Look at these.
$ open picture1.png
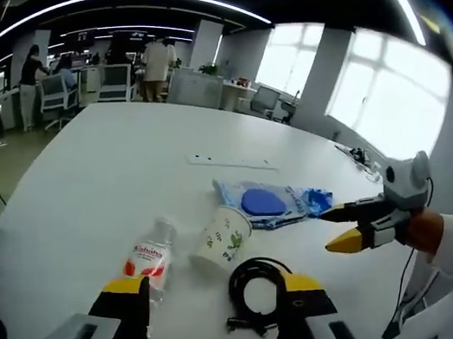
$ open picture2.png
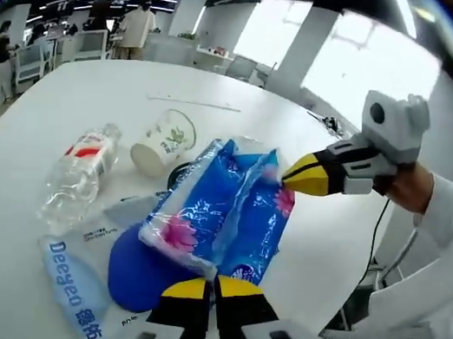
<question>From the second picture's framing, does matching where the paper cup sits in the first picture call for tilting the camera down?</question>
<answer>no</answer>
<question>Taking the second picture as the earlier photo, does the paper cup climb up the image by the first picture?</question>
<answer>no</answer>
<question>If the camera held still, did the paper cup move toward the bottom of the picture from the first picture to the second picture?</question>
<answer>no</answer>
